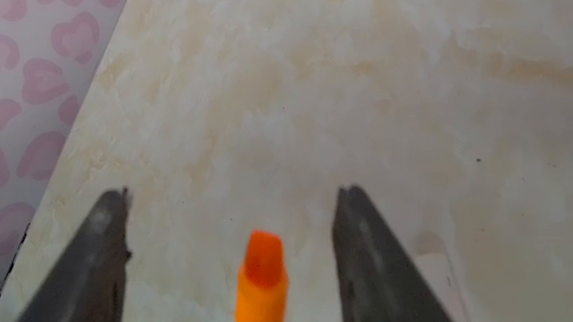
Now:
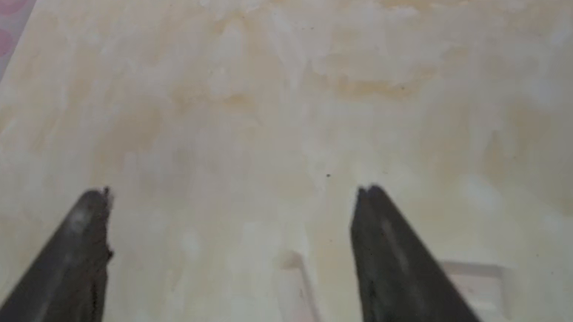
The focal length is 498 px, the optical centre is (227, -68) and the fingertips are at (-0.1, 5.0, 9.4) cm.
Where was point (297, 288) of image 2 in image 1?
[444, 274]
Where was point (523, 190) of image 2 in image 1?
out of view
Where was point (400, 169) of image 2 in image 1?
out of view
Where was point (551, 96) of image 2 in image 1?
out of view
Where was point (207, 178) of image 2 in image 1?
[332, 146]
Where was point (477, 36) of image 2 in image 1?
out of view
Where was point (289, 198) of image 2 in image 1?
[429, 178]
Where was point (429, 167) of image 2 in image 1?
out of view
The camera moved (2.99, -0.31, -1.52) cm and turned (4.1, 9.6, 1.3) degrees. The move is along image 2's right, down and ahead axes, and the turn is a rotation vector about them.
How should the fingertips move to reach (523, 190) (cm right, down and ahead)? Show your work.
Same point in image 1: out of view, so can't triangulate
Depth ~ 21.6 cm
Right of the camera ~ 12.9 cm
Down from the camera ~ 10.5 cm
From the fingertips = (right, down, depth) - fingertips = (12.9, 10.5, 21.6) - (-0.1, 5.0, 9.4) = (13.0, 5.5, 12.2) cm
Would closing now pinch that exact spot? no
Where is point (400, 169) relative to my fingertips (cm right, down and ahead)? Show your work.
Same point in image 1: out of view, so can't triangulate
Depth ~ 25.1 cm
Right of the camera ~ 8.8 cm
Down from the camera ~ 11.1 cm
From the fingertips = (right, down, depth) - fingertips = (8.8, 11.1, 25.1) - (-0.1, 5.0, 9.4) = (8.9, 6.1, 15.7) cm
Would closing now pinch that exact spot? no
